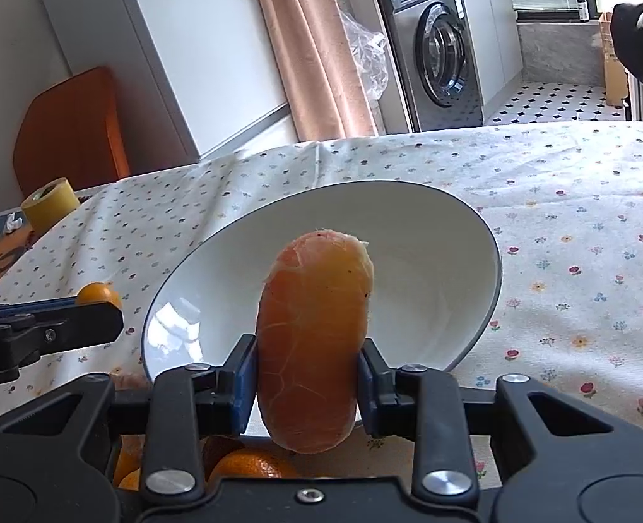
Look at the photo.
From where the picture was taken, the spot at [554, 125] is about 406 mm away.
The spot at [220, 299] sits 309 mm from the camera.
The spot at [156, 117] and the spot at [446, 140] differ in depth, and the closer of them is the spot at [446, 140].
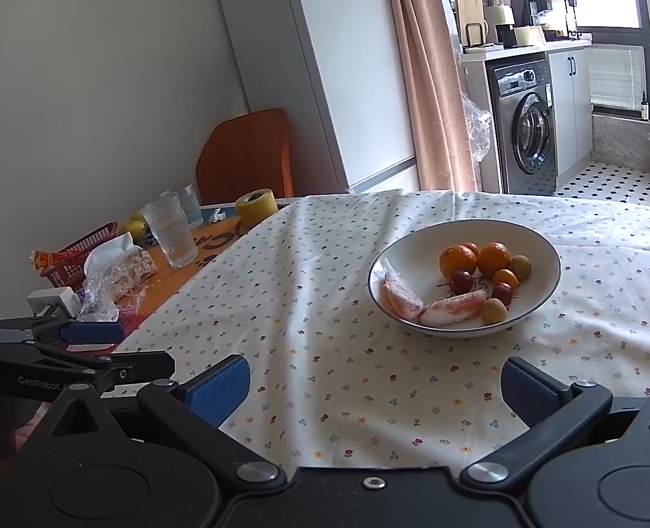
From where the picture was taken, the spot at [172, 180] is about 1447 mm away.
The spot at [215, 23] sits 1333 mm from the camera.
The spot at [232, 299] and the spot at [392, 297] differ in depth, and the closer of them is the spot at [392, 297].
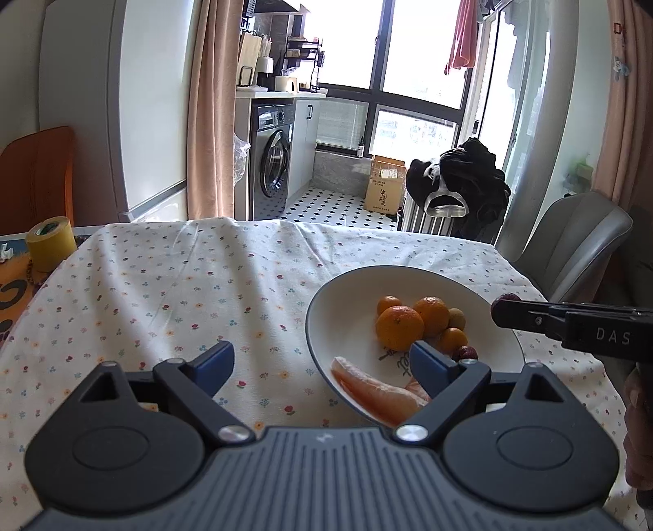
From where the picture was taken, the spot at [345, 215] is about 2354 mm away.
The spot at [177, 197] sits 1015 mm from the camera.
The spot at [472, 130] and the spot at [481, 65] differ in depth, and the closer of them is the spot at [481, 65].
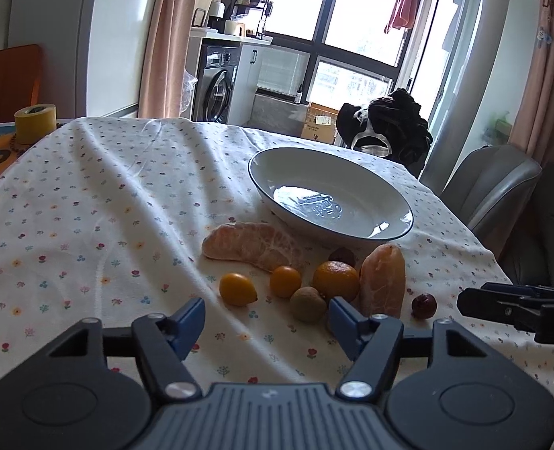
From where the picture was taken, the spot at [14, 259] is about 181 mm away.
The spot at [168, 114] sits 1243 mm from the camera.
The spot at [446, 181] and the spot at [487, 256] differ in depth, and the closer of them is the spot at [487, 256].
